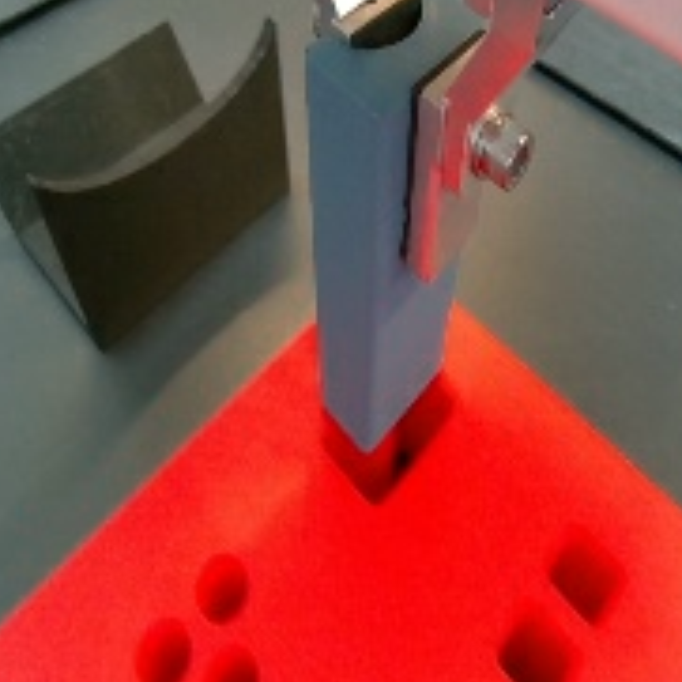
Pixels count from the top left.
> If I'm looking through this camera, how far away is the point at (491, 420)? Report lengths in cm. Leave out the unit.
19.5
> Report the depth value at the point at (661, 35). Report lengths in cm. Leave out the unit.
6.4
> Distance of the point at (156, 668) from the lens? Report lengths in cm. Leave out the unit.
16.8
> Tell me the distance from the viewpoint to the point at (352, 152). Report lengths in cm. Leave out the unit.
12.7
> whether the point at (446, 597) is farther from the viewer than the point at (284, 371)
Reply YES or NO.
NO
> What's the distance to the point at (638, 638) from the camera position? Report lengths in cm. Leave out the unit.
16.0
